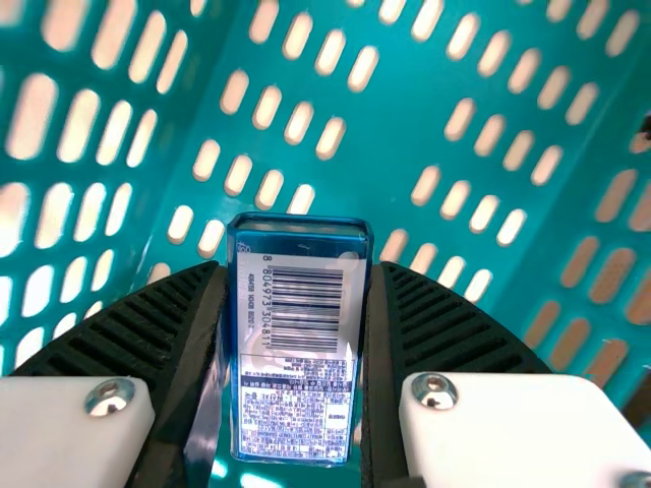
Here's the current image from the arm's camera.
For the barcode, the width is 0.020 meters.
